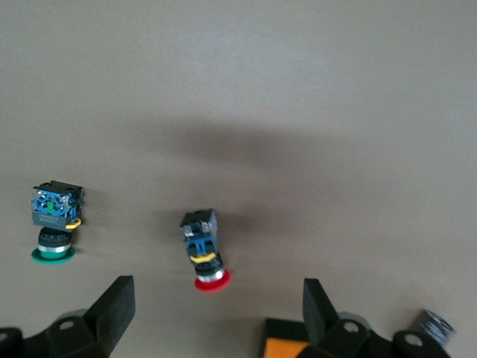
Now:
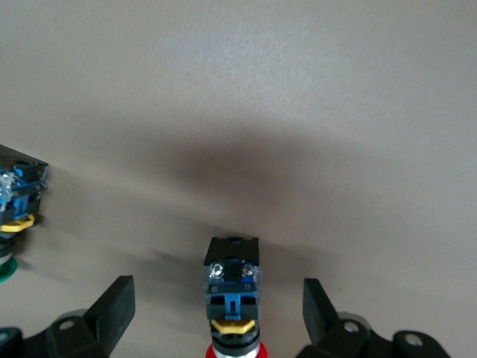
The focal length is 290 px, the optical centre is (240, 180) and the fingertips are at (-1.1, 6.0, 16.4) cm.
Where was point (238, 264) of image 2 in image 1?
[198, 223]
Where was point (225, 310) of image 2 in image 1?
[196, 250]
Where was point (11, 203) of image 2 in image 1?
[68, 212]
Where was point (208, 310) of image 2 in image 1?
[187, 251]
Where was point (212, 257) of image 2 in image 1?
[184, 222]
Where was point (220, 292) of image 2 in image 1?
[192, 240]
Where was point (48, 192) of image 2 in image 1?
[85, 203]
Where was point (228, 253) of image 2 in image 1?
[193, 219]
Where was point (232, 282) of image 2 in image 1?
[197, 234]
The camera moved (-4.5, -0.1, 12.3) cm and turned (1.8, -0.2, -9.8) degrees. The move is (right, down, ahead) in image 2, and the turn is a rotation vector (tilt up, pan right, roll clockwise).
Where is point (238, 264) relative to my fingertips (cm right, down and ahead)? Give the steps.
Match in image 1: (198, 223)
Lens distortion: small
Without the rotation = (198, 223) rotated by (-1.8, 0.2, 9.8) degrees = (191, 225)
Disparity in x = 191 − 238 = -47 px
Pixels from centre = 191 − 240 = -49 px
Depth = (focal length × move right − pixels from centre × move ahead) / disparity = (290 × (-4.5) − (-49) × 12.3) / (-47) = (-1305 − (-602.7)) / (-47) = -702.3 / (-47) = 14.9 cm
Right of the camera = (x − centre x) × depth / focal length = (238 − 240) × 14.9 / 290 = -0.1 cm
Down from the camera = (y − centre y) × depth / focal length = (264 − 180) × 14.9 / 290 = 4.3 cm
Offset = (right, down, depth) − fingertips = (-0.1, 4.3, 14.9) − (-1.1, 6.0, 16.4) = (1.0, -1.7, -1.5) cm
Is that point where the fingertips would close? no
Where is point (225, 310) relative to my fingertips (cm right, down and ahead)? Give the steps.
Match in image 1: (196, 250)
Lens distortion: small
Without the rotation = (196, 250) rotated by (-1.8, 0.2, 9.8) degrees = (185, 251)
Disparity in y = 251 − 310 = -59 px
Pixels from centre = 251 − 180 = 71 px
Depth = (focal length × move down − pixels from centre × move ahead) / disparity = (290 × (-0.1) − 71 × 12.3) / (-59) = (-29 − 873.3) / (-59) = -902.3 / (-59) = 15.3 cm
Right of the camera = (x − centre x) × depth / focal length = (225 − 240) × 15.3 / 290 = -0.8 cm
Down from the camera = (y − centre y) × depth / focal length = (310 − 180) × 15.3 / 290 = 6.9 cm
Offset = (right, down, depth) − fingertips = (-0.8, 6.9, 15.3) − (-1.1, 6.0, 16.4) = (0.3, 0.9, -1.1) cm
Is that point where the fingertips would close? yes
